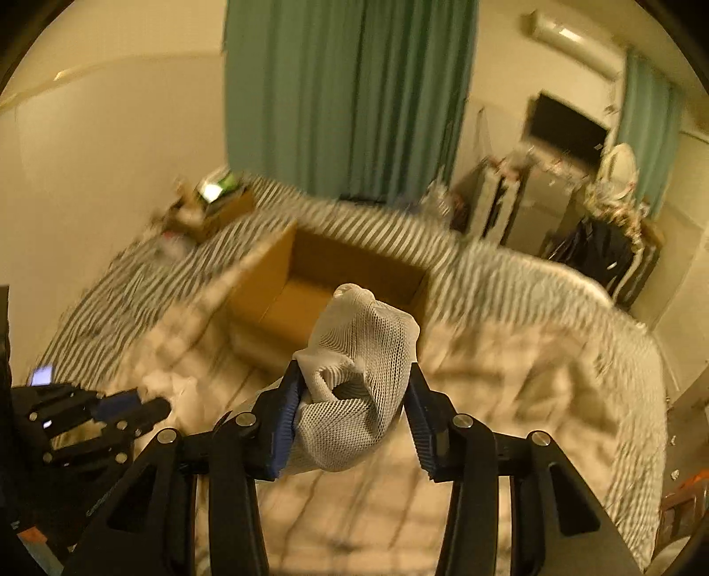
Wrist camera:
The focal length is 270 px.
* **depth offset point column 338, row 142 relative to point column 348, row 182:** -0.47 meters
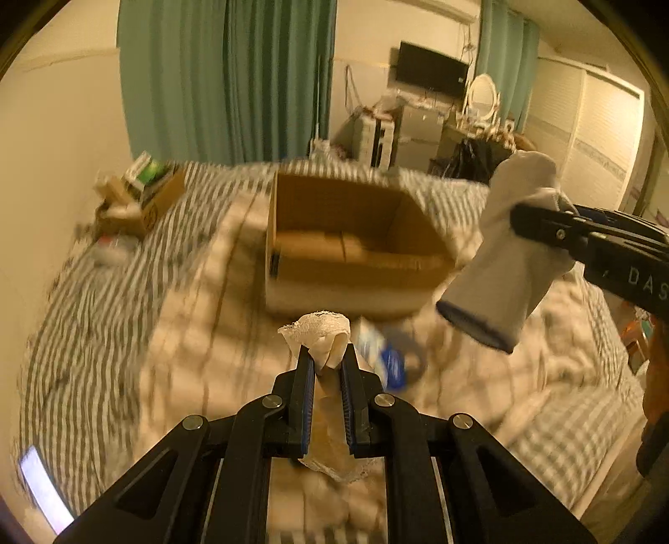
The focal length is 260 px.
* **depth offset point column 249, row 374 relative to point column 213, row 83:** -1.10 meters
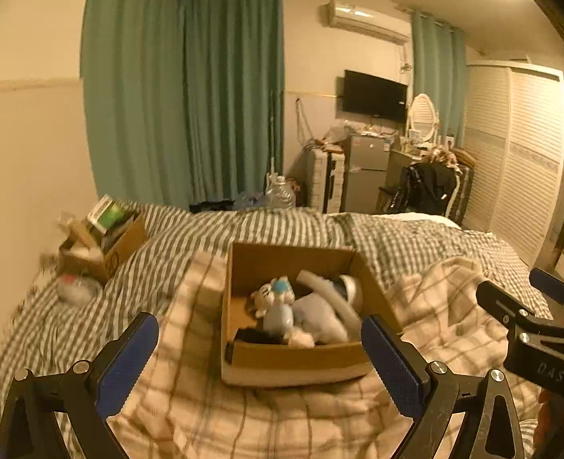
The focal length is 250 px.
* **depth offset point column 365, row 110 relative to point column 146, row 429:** 2.00 meters
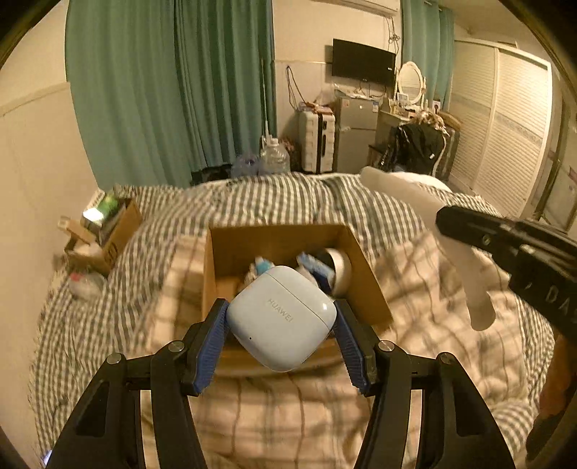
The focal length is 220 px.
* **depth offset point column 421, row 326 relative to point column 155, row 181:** -0.99 meters
